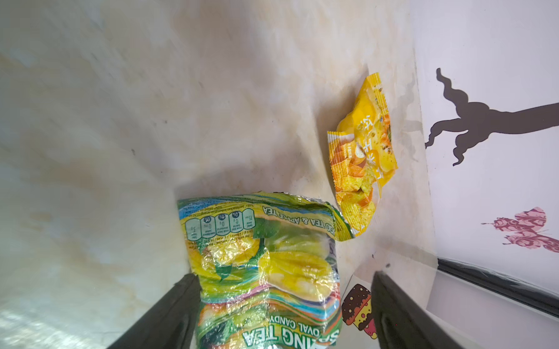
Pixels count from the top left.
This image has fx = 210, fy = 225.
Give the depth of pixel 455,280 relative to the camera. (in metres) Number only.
0.788
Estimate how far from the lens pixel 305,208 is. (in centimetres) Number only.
15.7
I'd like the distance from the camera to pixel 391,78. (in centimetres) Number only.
31.8
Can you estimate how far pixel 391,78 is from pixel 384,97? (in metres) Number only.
0.094
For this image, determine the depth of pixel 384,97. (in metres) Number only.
0.254
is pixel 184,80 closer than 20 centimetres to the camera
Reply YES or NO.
YES
